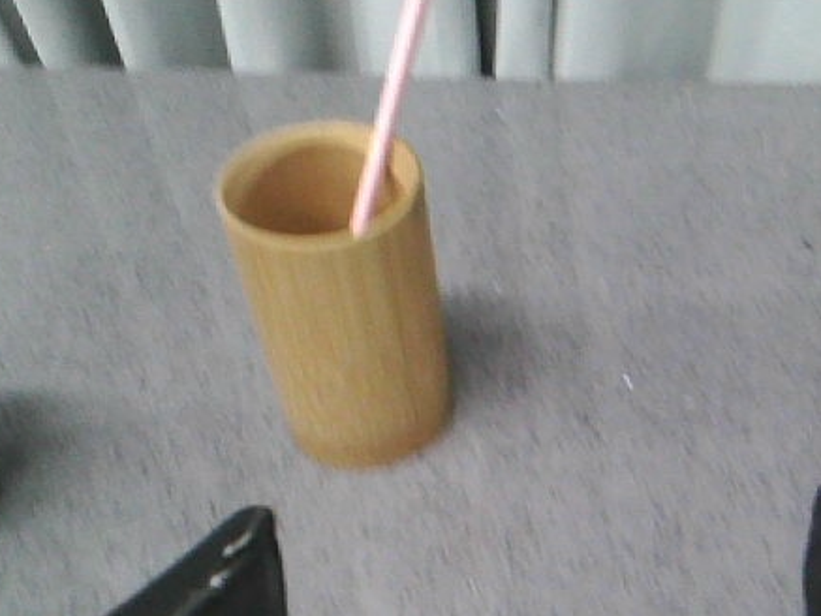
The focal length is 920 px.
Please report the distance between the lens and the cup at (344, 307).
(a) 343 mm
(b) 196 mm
a
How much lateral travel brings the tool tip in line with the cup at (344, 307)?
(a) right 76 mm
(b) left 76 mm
b
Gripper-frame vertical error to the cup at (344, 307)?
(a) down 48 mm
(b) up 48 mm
a
